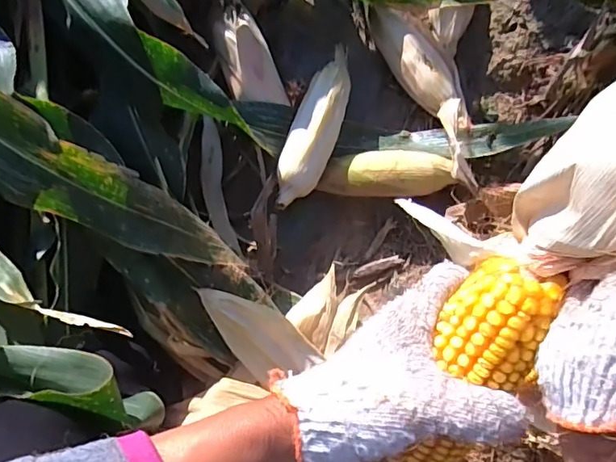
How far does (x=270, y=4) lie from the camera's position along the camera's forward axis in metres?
0.80

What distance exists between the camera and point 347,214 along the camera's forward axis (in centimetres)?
77.2

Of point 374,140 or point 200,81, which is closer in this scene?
point 200,81

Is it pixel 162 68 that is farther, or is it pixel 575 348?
pixel 162 68

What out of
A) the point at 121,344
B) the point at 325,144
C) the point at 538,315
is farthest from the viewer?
the point at 325,144

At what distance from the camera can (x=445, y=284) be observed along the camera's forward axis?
28.0cm

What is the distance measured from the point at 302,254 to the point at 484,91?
0.39 meters

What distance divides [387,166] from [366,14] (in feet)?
0.89

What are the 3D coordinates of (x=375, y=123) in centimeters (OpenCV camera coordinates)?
(10.7, -17.2, 79.8)

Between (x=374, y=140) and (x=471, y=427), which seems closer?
(x=471, y=427)

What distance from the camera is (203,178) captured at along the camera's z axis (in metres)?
0.75

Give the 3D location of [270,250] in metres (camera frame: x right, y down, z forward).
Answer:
(-0.051, 0.027, 0.681)

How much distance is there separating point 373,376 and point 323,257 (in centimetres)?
50.5

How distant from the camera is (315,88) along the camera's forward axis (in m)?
0.71

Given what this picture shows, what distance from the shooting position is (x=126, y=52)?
0.58 meters

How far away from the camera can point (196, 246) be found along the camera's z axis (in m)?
0.58

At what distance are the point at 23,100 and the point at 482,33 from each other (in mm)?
678

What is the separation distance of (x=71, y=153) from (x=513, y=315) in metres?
0.42

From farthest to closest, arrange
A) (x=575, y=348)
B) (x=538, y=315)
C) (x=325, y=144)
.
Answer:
(x=325, y=144)
(x=538, y=315)
(x=575, y=348)

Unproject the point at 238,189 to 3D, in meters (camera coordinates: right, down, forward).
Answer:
(-0.107, -0.064, 0.772)

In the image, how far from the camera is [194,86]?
60.8 centimetres

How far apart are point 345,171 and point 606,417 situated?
0.56 meters

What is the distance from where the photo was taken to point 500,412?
23.7cm
